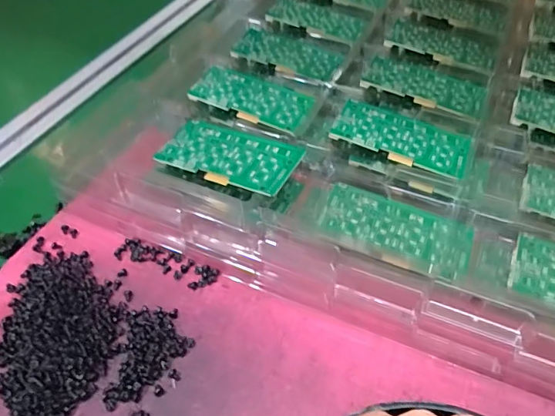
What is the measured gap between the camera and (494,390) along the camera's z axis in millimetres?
257

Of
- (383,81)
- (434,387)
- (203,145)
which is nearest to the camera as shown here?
(434,387)

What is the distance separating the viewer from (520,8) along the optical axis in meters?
0.475

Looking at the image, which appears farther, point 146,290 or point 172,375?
point 146,290

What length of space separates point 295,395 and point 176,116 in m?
0.213

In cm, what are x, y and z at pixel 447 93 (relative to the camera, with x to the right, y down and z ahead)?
(13.4, -9.0, 37.8)

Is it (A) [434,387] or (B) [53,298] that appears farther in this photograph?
(B) [53,298]

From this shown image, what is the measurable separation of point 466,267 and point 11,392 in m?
0.266

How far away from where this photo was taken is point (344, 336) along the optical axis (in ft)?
0.912

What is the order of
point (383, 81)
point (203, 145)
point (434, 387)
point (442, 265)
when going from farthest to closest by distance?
point (383, 81), point (203, 145), point (442, 265), point (434, 387)

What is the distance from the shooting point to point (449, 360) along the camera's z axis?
267 mm

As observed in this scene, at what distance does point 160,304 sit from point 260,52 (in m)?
0.234

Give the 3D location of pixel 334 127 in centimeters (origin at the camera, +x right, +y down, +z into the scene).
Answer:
(4.0, -5.7, 33.8)

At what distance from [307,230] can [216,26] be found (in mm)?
255

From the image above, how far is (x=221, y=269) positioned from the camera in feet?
1.018

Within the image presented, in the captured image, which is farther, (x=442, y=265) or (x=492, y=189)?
(x=492, y=189)

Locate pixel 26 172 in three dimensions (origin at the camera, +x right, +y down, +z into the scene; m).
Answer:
(-0.202, -0.028, 0.384)

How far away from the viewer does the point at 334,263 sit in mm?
291

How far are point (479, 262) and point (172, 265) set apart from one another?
19.4 centimetres

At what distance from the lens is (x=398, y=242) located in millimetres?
297

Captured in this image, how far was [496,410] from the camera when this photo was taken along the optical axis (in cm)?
25.0

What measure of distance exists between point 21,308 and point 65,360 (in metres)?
0.048

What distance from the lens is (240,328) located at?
28.5 centimetres
